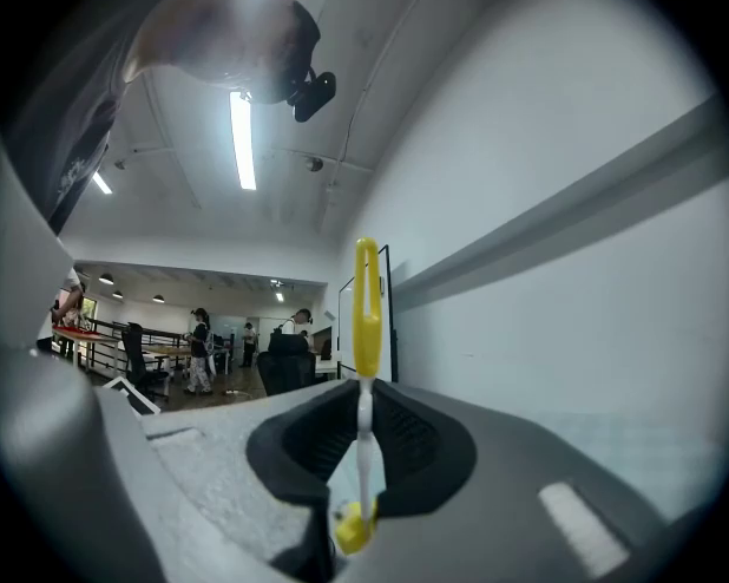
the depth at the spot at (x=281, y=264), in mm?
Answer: 3096
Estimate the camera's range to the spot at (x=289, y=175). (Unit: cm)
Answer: 229.0
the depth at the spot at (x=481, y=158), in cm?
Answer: 69.7
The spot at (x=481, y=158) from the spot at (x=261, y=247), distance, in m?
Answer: 3.431
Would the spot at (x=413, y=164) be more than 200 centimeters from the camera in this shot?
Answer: no
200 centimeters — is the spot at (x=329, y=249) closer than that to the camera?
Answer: no
